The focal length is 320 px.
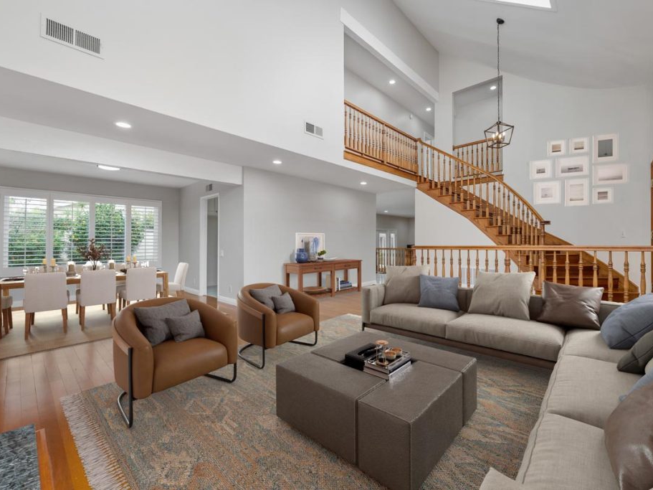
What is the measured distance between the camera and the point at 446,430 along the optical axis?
5.69 ft

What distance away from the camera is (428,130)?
37.1 ft

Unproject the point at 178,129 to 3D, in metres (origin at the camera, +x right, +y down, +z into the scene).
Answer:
(-1.75, -1.37, 3.84)

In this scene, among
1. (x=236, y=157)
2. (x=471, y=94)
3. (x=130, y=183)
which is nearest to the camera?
(x=236, y=157)

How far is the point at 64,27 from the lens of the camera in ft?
9.19

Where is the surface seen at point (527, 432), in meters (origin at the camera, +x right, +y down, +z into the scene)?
(1.26, 1.17, 1.95)

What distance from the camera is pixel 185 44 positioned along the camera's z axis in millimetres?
3504

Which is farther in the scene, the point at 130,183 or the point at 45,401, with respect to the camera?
the point at 130,183

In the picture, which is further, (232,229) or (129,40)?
(232,229)

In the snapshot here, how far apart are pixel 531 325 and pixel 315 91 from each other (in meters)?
4.28

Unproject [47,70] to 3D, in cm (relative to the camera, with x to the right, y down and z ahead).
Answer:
(-231, -144, 271)

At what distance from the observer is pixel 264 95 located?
4.25 metres

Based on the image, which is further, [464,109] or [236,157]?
[464,109]

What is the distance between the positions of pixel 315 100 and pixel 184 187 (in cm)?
446

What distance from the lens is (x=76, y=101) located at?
3.12m

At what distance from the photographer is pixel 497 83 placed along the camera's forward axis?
7759 millimetres

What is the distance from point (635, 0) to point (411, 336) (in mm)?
4541

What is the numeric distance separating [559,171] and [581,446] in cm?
711

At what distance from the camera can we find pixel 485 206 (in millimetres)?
6871

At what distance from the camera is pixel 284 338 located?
3.13m

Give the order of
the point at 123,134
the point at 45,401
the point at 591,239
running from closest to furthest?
1. the point at 45,401
2. the point at 123,134
3. the point at 591,239

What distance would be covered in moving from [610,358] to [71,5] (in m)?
5.01

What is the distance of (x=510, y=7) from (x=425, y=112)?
542 centimetres
